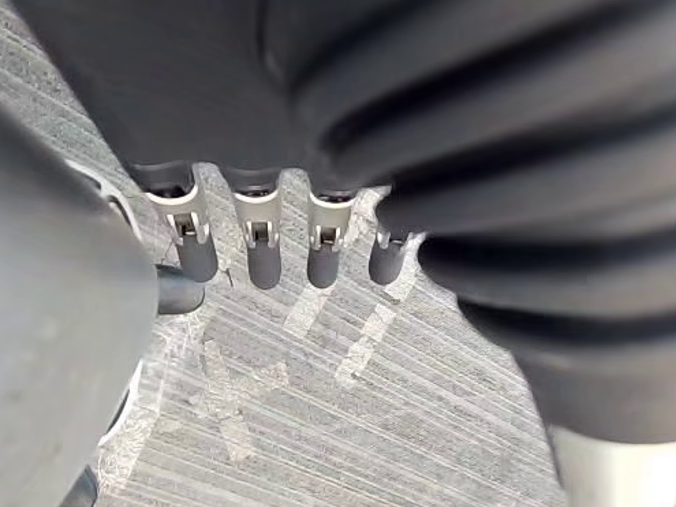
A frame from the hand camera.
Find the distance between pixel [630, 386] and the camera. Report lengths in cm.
Around 7.8 cm.
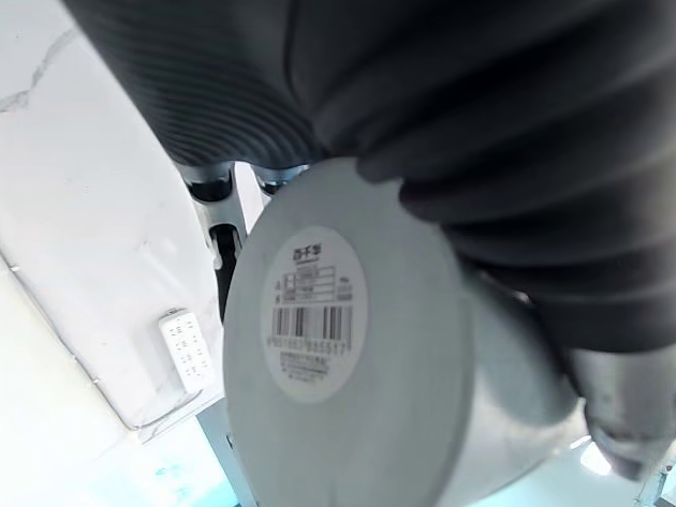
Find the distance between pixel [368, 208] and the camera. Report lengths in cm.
Around 7.7 cm.
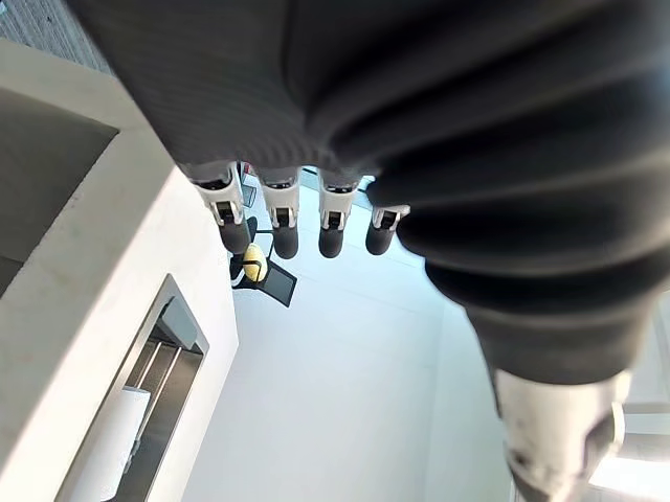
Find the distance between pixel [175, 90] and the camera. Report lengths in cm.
Around 6.6 cm.
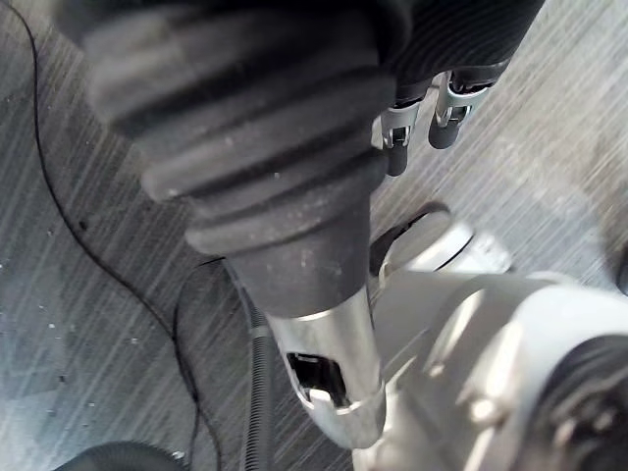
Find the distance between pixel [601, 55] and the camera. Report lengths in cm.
Around 45.8 cm.
